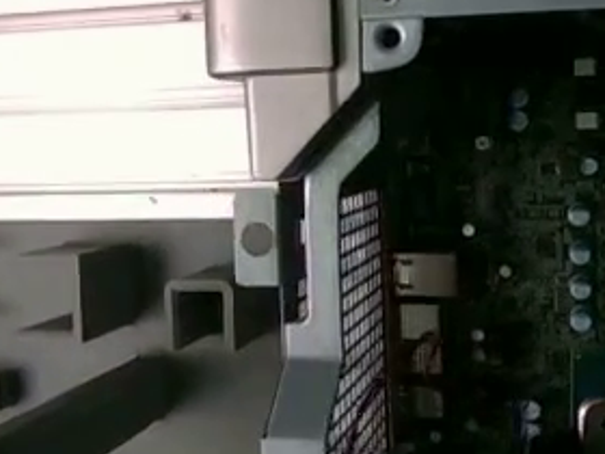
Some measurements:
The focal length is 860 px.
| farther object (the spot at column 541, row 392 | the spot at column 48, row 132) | The spot at column 48, row 132 |
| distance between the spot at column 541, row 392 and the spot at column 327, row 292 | 14.5 cm |
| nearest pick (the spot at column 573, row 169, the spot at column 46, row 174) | The spot at column 573, row 169 |
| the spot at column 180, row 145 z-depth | 40.4 cm |
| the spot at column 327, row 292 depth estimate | 21.9 cm |
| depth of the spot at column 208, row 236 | 39.9 cm |
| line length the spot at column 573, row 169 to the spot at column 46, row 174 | 25.7 cm |
